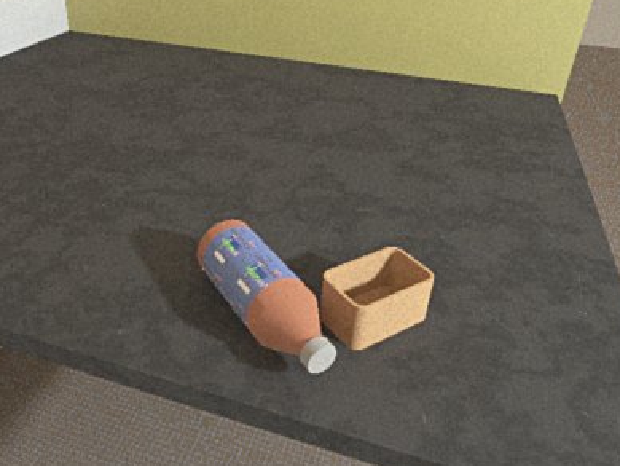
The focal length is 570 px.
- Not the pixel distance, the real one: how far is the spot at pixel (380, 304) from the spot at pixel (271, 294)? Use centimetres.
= 10
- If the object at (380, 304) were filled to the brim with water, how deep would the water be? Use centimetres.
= 5
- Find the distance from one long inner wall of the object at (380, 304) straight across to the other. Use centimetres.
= 6
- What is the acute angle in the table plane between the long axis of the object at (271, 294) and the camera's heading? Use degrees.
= 37
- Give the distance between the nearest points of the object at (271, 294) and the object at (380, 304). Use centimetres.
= 2
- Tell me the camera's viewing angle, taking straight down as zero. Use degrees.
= 56
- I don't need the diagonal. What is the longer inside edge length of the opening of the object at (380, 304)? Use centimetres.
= 10
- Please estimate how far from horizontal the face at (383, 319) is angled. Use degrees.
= 90
